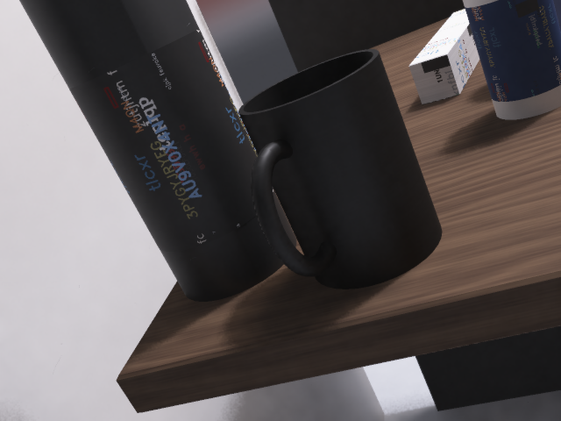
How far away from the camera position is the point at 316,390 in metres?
1.002

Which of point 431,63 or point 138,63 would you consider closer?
point 138,63

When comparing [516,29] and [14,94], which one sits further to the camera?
[14,94]

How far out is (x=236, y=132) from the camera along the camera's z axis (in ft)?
1.182

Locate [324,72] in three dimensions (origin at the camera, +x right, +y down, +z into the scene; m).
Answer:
(0.026, -0.082, 0.346)

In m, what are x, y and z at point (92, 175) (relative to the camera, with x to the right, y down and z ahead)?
(-0.194, -0.036, 0.600)

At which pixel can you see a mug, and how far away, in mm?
(340, 174), 290 mm

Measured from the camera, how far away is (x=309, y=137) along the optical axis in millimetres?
284

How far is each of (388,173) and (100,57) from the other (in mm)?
168

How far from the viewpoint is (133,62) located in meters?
0.319

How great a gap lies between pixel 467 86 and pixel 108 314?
1.350 ft

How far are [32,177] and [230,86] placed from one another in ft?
1.883

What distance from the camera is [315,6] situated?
960 millimetres

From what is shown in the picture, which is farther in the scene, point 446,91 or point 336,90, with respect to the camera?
point 446,91

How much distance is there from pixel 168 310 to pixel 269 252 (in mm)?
82

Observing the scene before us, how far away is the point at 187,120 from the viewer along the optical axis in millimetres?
335

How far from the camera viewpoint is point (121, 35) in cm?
31.4

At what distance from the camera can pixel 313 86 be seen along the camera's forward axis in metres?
0.351
